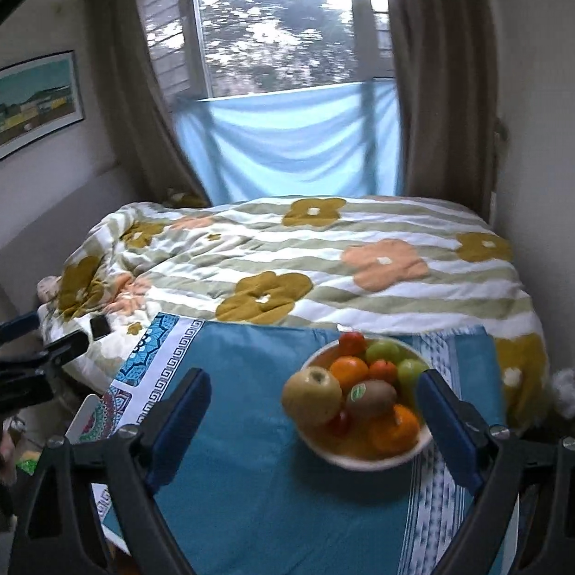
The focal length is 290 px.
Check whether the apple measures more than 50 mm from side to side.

yes

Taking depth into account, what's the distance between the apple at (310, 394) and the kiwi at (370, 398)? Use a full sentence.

Taking depth into account, the apple and the kiwi are 68 mm apart.

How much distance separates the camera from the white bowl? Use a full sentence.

In camera coordinates, the white bowl has a depth of 302 mm.

